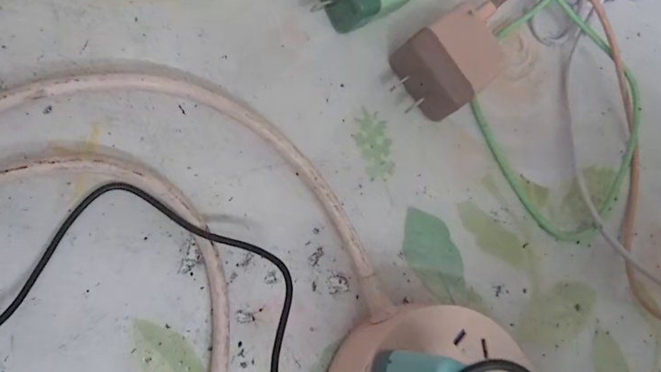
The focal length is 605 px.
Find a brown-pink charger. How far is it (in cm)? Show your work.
Position in the image: (445, 69)
Edge pixels: (406, 89), (496, 37)
Size in the image = sqrt((496 - 406)**2 + (89 - 37)**2) = 104 px
True size ~ 5.2 cm
Depth = focal length * true size / size in the image = 605 * 5.2 / 104 = 30.2 cm
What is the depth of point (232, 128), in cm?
28.3
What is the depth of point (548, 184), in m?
0.340
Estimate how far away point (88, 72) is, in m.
0.267
